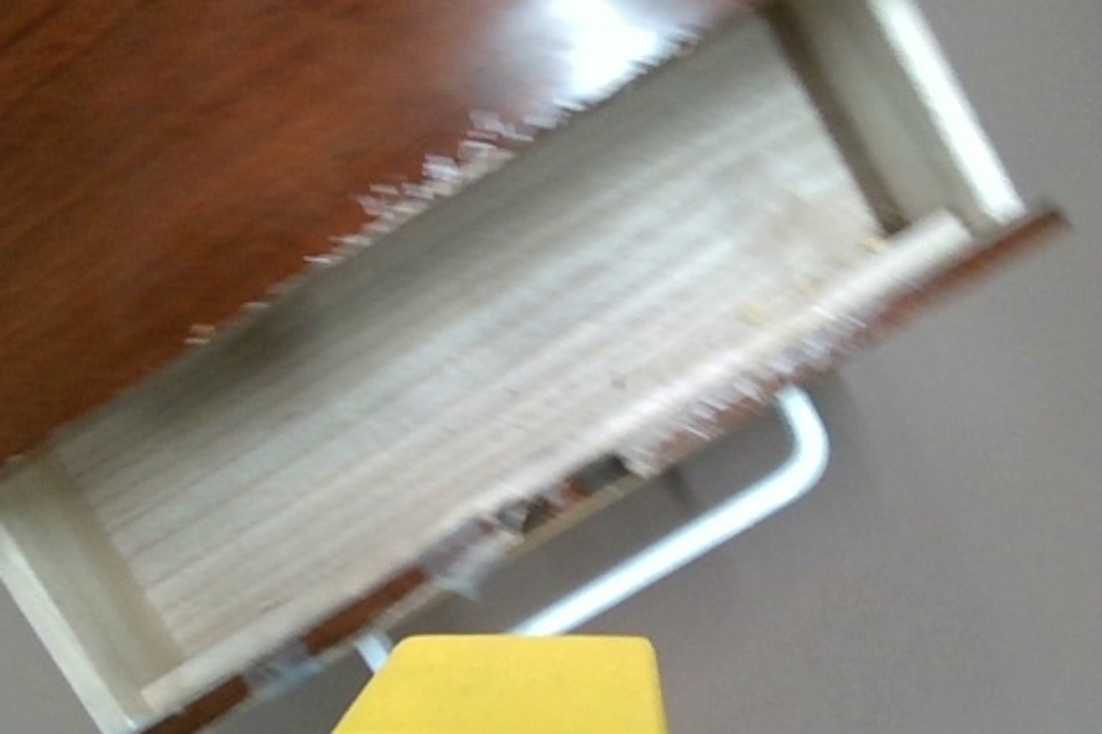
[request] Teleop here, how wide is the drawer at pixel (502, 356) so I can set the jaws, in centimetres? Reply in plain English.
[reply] The true width of the drawer at pixel (502, 356) is 10.4 centimetres.
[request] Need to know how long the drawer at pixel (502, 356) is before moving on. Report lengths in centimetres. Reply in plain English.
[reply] Taking its longest dimension, the drawer at pixel (502, 356) measures about 31.9 centimetres.
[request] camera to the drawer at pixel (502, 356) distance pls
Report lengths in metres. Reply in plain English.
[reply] Measured from the camera, the drawer at pixel (502, 356) is 0.309 metres away.
